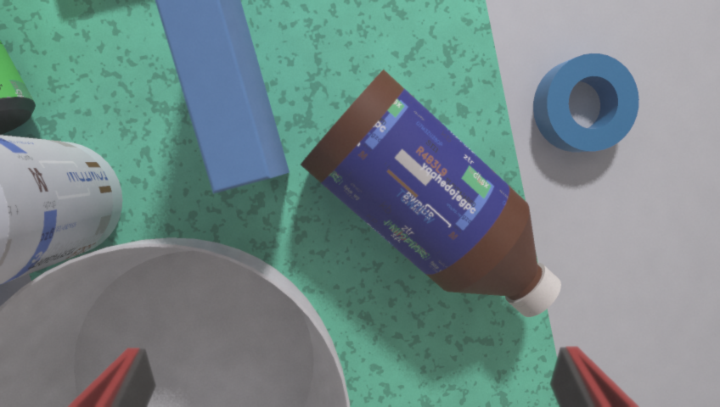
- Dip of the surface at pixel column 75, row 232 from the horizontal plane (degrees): 90°
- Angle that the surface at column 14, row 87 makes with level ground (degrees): 78°
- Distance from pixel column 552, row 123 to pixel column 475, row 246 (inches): 4 inches
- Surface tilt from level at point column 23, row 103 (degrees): 86°
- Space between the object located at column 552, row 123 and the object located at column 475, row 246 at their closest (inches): 2 inches
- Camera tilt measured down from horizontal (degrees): 83°
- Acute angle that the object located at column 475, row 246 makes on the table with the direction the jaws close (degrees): 41°
